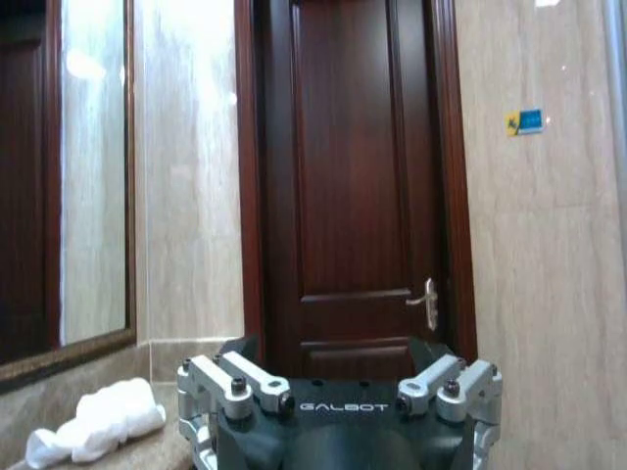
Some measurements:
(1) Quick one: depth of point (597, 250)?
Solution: About 42.9 inches
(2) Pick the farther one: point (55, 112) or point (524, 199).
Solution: Point (55, 112)
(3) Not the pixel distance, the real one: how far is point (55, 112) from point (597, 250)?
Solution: About 80.9 inches
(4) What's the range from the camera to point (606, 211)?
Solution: About 42.9 inches
